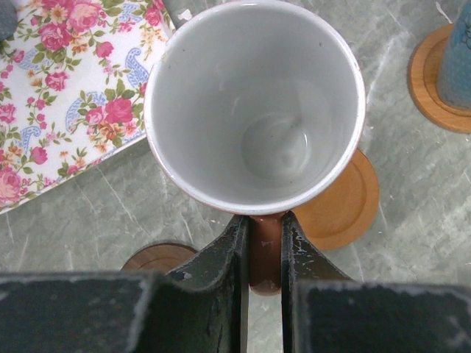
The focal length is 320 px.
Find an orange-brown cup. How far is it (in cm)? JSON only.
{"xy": [255, 103], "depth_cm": 16.7}
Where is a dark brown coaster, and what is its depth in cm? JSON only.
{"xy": [159, 257], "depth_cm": 25.3}
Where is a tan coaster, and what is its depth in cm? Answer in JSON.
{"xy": [343, 202], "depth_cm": 24.8}
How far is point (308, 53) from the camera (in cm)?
13.0
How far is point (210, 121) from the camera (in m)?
0.151
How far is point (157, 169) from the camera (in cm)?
26.6
